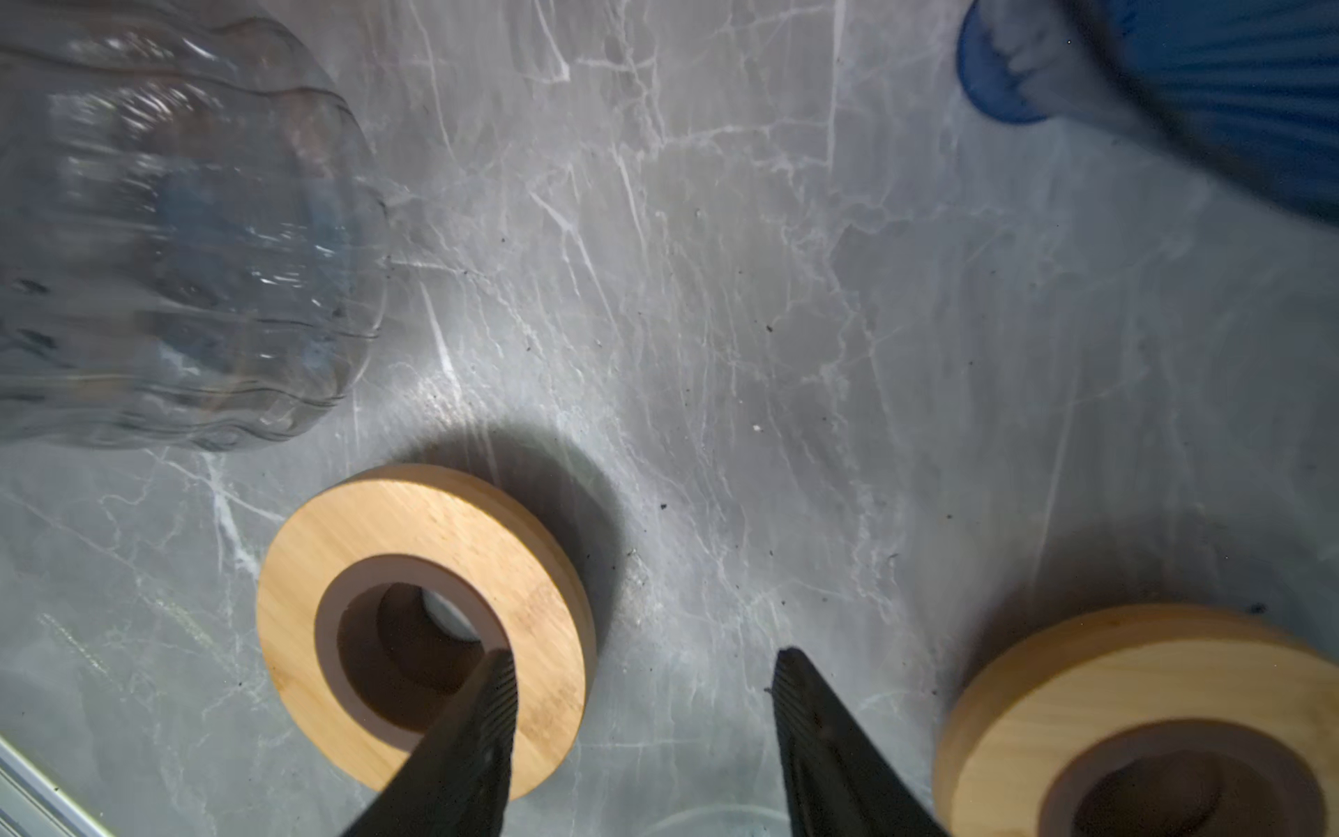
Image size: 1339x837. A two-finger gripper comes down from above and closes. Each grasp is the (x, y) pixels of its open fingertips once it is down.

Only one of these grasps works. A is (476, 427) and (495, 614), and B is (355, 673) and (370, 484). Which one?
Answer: A

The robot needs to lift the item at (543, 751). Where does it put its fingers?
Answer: [[354, 442], [487, 695]]

